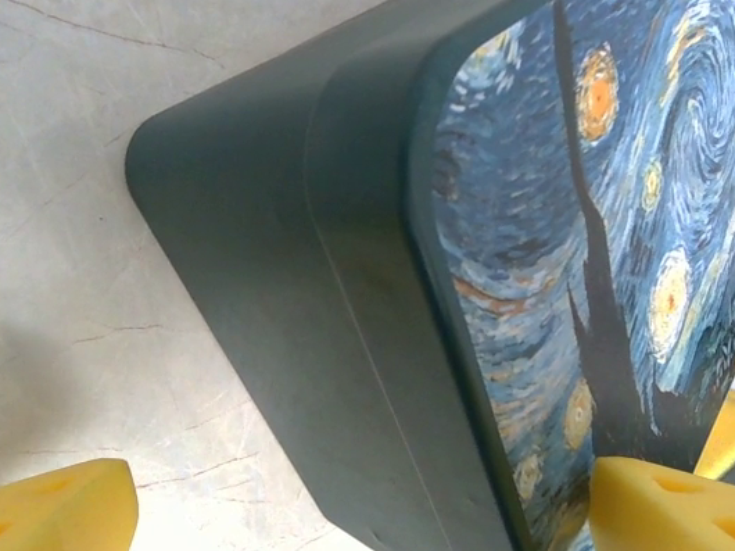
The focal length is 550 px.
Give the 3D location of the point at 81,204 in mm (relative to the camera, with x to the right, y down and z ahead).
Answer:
(-53, -13, 99)

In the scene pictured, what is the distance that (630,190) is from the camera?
85 millimetres

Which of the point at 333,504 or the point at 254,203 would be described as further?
the point at 333,504

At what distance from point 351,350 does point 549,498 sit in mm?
37

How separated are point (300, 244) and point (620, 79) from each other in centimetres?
5.1

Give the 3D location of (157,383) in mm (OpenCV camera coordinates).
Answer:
(-45, 23, 114)

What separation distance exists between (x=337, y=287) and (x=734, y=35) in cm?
10.1

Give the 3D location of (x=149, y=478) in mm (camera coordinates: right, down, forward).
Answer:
(-47, 44, 115)

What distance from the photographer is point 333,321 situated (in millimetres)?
73

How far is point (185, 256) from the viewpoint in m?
0.103

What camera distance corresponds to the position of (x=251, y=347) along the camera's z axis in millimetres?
107

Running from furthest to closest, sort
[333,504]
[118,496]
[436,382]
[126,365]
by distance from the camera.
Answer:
[333,504], [126,365], [118,496], [436,382]

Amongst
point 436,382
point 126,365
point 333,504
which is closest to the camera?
point 436,382

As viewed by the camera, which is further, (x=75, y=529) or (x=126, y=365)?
(x=126, y=365)

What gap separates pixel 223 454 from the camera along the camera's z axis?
12.8 cm

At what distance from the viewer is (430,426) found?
71mm

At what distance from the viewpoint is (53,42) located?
0.306ft

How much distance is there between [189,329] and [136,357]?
12 millimetres

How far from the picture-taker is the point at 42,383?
0.098m

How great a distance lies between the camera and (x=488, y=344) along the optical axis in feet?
0.206

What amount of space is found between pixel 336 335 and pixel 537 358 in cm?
2.7

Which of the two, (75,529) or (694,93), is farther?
(694,93)
